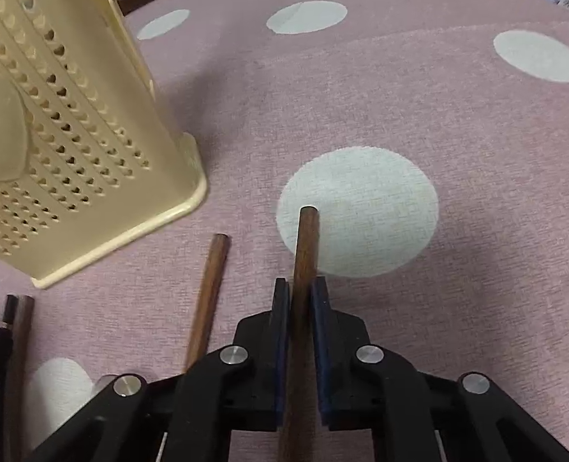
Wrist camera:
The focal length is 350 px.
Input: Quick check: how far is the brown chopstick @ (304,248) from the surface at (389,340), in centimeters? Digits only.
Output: 4.9
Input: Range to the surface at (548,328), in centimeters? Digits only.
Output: 9.8
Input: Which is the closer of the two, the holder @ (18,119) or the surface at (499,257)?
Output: holder @ (18,119)
